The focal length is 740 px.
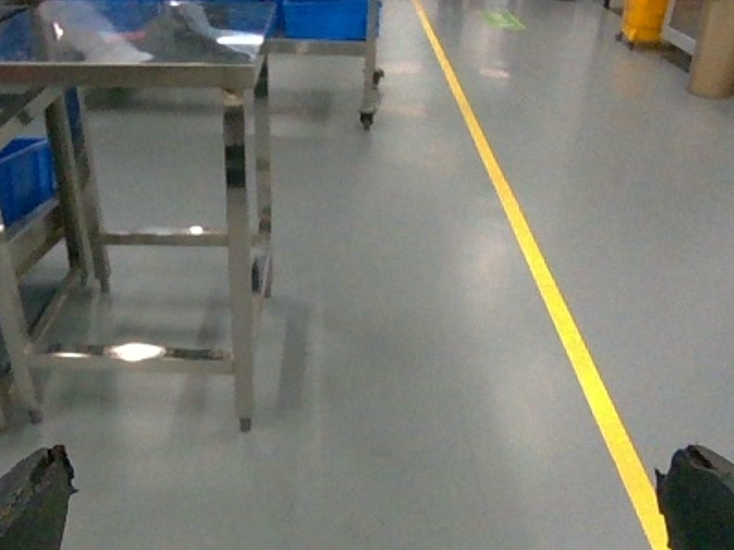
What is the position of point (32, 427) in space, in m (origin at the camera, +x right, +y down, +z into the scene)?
(-0.729, 0.333, 1.535)

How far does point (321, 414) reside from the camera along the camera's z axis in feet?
5.363

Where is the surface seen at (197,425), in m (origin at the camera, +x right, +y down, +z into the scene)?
(-0.370, 0.330, 1.576)

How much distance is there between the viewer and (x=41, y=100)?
1524mm

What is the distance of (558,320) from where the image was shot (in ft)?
6.726

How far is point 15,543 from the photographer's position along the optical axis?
0.077 metres

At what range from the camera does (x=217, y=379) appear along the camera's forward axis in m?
1.725

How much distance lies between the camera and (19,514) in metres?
0.078

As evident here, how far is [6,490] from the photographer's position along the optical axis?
0.082 m

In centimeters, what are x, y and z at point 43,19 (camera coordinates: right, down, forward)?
(-67.3, -53.3, 149.5)

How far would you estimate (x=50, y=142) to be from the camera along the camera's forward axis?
1.822m

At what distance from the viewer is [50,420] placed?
1.557m
